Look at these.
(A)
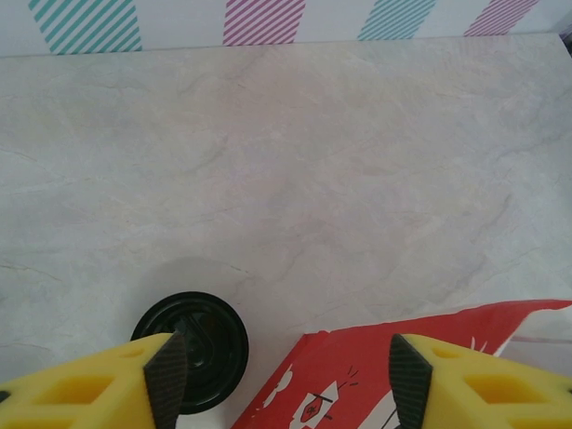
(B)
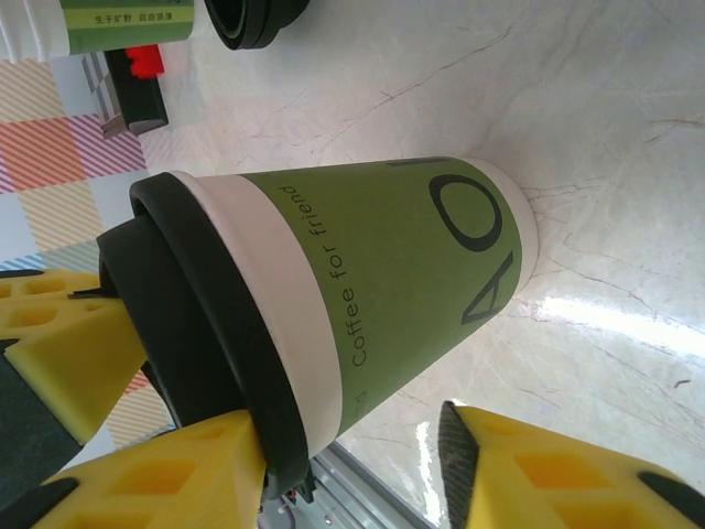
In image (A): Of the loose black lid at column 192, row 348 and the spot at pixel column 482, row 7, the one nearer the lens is the loose black lid at column 192, row 348.
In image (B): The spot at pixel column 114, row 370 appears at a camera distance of one hundred twenty-one millimetres.
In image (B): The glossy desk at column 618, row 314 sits one hundred thirty-seven millimetres from the camera.
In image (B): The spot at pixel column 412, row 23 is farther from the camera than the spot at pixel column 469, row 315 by thirty-six millimetres.
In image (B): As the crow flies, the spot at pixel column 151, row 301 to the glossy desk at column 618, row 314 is one hundred thirty-six millimetres.
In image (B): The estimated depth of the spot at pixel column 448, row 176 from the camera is one hundred thirty-six millimetres.
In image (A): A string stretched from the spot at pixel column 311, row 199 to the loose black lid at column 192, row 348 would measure one hundred eighty-four millimetres.
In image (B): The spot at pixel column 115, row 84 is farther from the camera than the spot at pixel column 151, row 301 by three hundred forty-seven millimetres.
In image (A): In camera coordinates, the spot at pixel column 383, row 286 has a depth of three hundred seventy-two millimetres.
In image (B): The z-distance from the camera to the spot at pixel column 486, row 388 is one hundred ninety-seven millimetres.
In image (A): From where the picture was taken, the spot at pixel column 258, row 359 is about three hundred twenty-one millimetres away.
